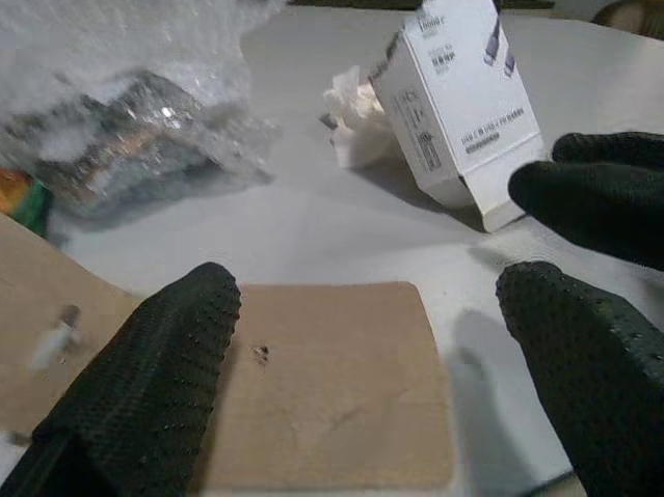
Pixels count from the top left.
Question: If I drew a straight line from the spot at (159, 203) to the flat brown cardboard at (332, 383), how long would it be?
Answer: About 11.6 cm.

Question: Tell me how far into the scene the spot at (459, 197) sits, measured from the camera.
Answer: About 19.9 cm.

Question: How far away from the viewer does the spot at (284, 255) sit?
Answer: About 17.0 cm.

Question: Order the spot at (620, 410) and the flat brown cardboard at (332, 383) by distance to the camera: which is closest?
Answer: The spot at (620, 410).

Question: Out of the spot at (159, 203) and the spot at (572, 436), which is closer in?
Answer: The spot at (572, 436).

Question: Tell me the distance between the spot at (572, 436) and the spot at (65, 36).
Answer: About 20.4 cm.

Question: I'd like to know the distance between the spot at (620, 410) and the spot at (284, 255).
Answer: About 12.6 cm.

